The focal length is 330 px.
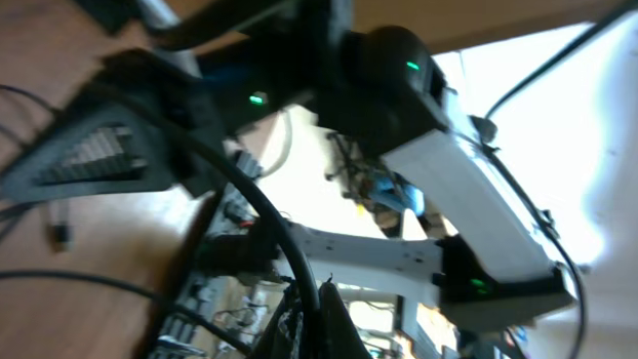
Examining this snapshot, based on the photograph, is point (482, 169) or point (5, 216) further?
point (5, 216)

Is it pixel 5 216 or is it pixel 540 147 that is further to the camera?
pixel 540 147

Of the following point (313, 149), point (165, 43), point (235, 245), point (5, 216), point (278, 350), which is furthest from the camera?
point (313, 149)

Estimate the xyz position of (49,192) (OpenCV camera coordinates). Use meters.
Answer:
(-0.141, 0.007, 0.172)

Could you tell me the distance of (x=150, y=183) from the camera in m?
0.193

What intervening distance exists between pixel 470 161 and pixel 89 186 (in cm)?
23.7

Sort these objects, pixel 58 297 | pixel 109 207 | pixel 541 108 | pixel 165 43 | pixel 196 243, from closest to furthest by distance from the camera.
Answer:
pixel 165 43, pixel 58 297, pixel 109 207, pixel 196 243, pixel 541 108

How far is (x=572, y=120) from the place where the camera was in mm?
2712

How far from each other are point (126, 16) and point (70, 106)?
0.057m

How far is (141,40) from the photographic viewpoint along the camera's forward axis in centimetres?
47.4

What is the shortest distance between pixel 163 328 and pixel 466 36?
29.67 inches

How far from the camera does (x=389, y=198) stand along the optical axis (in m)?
2.767

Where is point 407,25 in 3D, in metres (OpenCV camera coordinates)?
(0.187, -0.326, 0.702)

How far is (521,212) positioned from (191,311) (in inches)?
17.03

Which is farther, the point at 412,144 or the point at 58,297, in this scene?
the point at 58,297

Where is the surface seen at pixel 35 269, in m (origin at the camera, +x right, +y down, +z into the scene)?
(-0.293, 0.093, 0.340)

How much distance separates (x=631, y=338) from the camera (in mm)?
3285

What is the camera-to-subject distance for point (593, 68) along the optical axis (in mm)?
2479

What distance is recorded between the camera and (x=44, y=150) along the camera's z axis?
0.163m

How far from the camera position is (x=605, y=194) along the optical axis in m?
2.908

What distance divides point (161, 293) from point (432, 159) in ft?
1.354

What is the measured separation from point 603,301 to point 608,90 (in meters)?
2.129

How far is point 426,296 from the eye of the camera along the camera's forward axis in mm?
355
